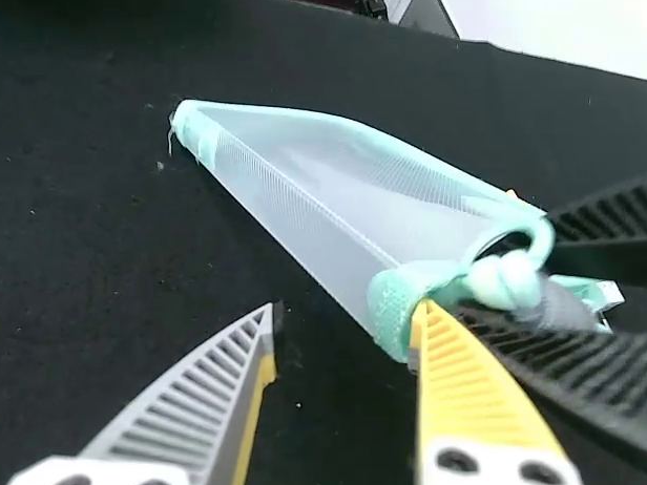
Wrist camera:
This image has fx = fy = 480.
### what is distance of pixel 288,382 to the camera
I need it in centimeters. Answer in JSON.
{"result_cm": 23.1}

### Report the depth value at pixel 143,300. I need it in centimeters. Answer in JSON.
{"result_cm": 22.6}

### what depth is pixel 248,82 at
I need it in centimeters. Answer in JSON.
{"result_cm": 32.4}

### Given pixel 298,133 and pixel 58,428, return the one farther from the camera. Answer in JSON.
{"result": "pixel 298,133"}

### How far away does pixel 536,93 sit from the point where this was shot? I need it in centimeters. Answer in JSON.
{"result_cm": 43.6}

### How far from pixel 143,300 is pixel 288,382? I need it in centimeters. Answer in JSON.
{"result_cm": 8.0}

